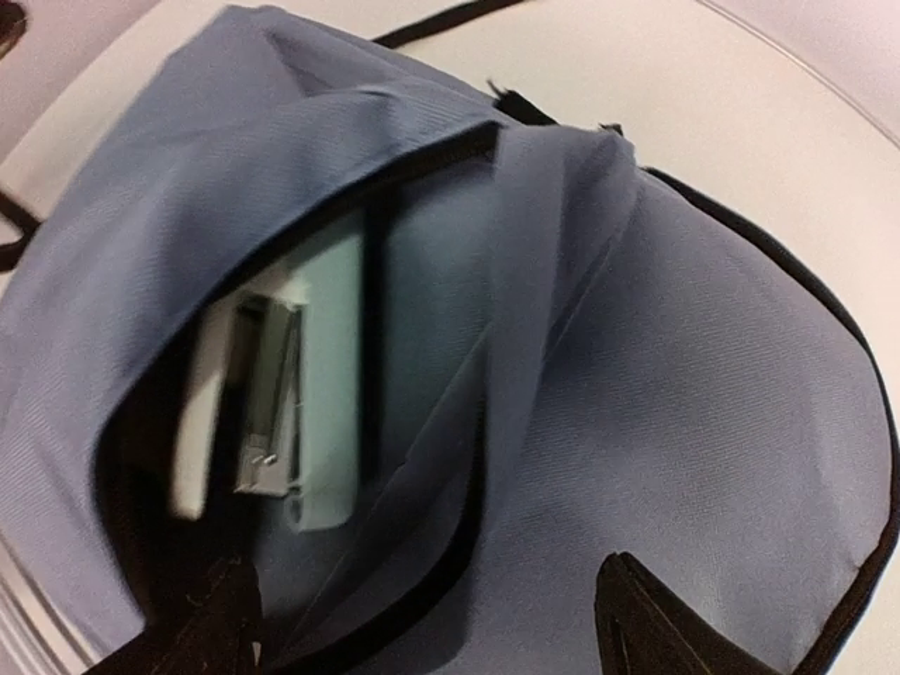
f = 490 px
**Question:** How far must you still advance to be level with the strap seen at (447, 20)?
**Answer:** That'd be 35.9 cm.

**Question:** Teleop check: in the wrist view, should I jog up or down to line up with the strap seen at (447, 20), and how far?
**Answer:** Nudge it 17.0 cm up.

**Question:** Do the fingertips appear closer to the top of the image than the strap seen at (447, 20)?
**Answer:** No.

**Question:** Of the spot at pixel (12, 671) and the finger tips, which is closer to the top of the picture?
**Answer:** The finger tips are closer to the top edge than the spot at pixel (12, 671).

